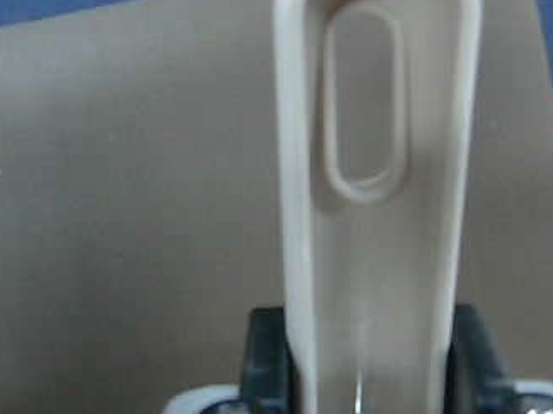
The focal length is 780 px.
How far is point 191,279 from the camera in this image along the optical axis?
225 mm

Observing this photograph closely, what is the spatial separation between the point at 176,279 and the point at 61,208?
3.8cm

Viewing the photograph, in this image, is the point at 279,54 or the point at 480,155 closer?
the point at 279,54

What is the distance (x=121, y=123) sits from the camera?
219 millimetres

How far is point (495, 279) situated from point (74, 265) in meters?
0.119

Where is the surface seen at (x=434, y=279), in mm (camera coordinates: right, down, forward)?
(29, 13, 143)

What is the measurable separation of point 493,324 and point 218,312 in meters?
0.079

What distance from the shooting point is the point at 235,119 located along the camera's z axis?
0.219 metres

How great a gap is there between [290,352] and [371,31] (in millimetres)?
104

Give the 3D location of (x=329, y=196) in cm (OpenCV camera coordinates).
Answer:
(1.0, -0.2, 14.6)

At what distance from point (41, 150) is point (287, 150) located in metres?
0.115

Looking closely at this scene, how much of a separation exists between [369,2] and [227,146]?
0.306 ft

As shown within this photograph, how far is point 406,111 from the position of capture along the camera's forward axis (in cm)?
14.3

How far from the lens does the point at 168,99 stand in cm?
21.8

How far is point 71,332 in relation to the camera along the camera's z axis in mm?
226

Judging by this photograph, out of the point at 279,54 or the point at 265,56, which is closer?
the point at 279,54

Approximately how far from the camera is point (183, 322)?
22.6 centimetres

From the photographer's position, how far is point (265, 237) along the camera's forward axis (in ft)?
0.732

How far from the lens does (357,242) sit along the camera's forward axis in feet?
0.487

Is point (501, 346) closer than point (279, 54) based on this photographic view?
No

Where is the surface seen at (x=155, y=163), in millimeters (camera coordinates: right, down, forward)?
(-34, -12, 220)
